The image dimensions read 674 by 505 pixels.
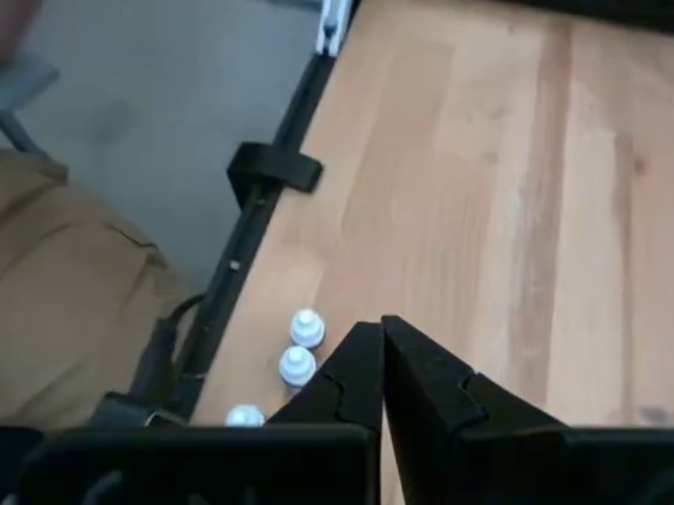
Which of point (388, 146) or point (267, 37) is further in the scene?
point (267, 37)

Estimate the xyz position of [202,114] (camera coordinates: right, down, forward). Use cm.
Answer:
(-40.8, -42.0, 138.4)

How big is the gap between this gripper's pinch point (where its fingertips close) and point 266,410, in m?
0.16

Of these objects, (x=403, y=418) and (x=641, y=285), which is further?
(x=641, y=285)

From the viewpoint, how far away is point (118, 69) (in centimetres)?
147.0

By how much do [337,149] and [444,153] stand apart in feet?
0.25

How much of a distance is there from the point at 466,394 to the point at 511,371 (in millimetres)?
211

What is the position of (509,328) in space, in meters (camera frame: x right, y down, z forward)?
(0.101, 0.045, 0.268)

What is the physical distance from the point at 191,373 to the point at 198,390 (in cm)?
1.1

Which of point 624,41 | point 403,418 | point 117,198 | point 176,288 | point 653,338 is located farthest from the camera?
point 117,198

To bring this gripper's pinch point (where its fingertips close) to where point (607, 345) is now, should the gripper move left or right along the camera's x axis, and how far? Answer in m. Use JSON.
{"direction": "right", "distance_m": 0.148}

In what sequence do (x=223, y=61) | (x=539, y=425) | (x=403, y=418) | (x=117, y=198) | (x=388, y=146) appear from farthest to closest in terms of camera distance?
(x=223, y=61) > (x=117, y=198) > (x=388, y=146) > (x=403, y=418) > (x=539, y=425)

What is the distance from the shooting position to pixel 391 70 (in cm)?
36.2

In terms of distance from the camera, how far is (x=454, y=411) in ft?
0.21

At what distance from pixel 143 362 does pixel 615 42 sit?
435 millimetres

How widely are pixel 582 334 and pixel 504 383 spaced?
0.191 feet

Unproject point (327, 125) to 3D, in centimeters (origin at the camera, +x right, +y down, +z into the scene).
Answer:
(-0.7, -9.3, 33.4)

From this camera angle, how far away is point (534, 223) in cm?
30.1

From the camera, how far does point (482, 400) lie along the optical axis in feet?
0.21

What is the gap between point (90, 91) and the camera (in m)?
1.42

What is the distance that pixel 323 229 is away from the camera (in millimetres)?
295

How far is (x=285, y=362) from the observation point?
0.21m

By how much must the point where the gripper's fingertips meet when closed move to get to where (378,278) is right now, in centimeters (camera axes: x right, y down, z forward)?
(1.5, -0.3, 17.1)

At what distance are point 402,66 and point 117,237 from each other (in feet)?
1.29

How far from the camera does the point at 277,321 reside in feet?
0.87

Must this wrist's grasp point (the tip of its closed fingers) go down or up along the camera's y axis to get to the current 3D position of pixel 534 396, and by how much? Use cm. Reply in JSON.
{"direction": "down", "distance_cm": 6.1}
